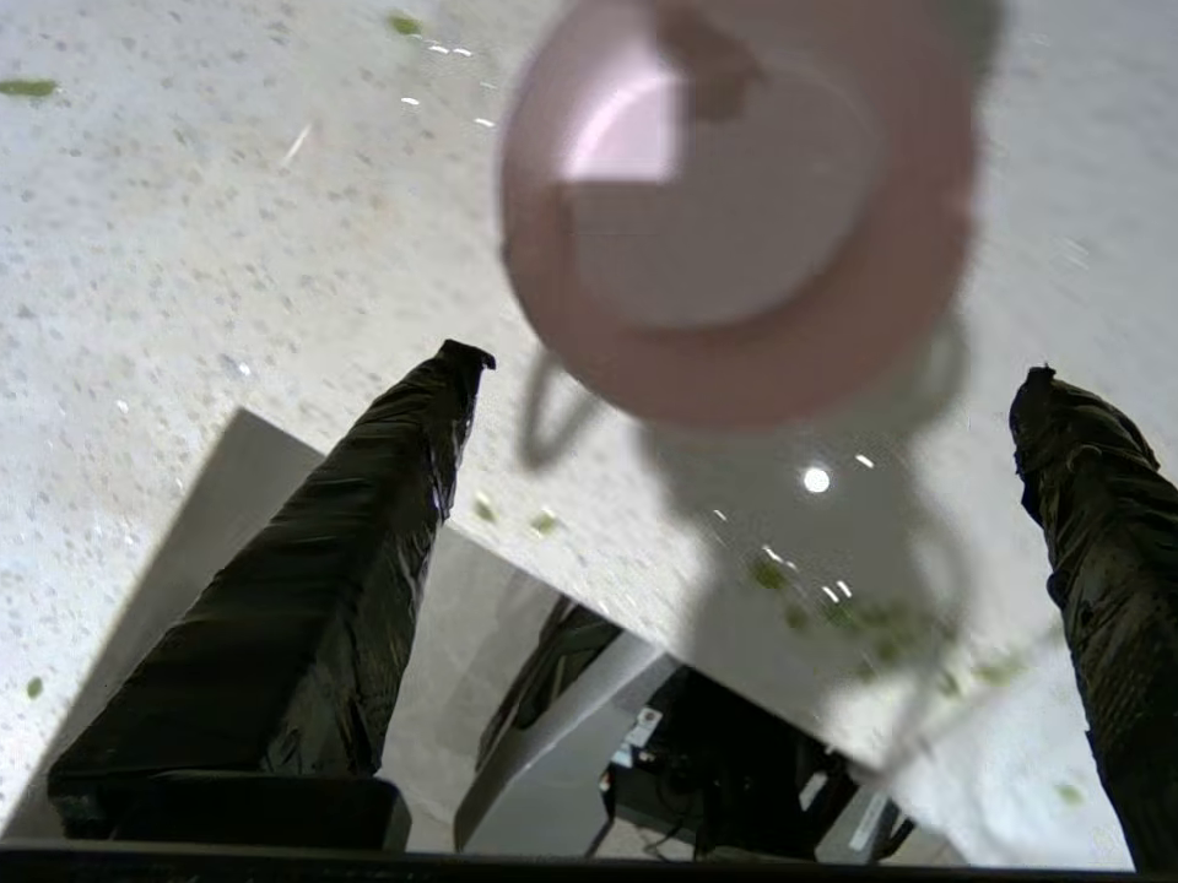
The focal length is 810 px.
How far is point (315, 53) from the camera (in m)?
0.210
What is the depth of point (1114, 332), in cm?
26.3
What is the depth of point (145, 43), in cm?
20.6
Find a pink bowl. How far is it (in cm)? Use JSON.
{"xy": [740, 130], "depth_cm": 22.8}
